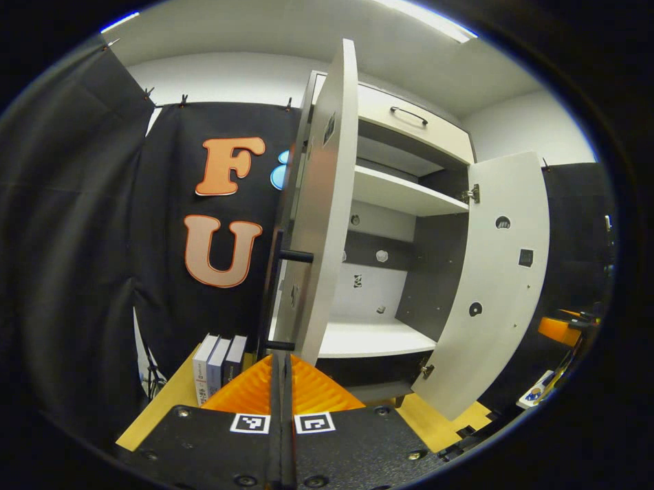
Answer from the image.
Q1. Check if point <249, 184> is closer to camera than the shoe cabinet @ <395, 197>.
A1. No

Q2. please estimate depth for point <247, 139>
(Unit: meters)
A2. I'd say 0.714 m.

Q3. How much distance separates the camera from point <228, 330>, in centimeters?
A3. Maybe 73.9 cm.

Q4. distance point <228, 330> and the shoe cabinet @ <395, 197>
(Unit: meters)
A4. I'd say 0.784 m.

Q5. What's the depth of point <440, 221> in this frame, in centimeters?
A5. Point <440, 221> sits about 58.4 cm away.

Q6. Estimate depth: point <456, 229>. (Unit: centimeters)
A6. It's 51.5 cm away.

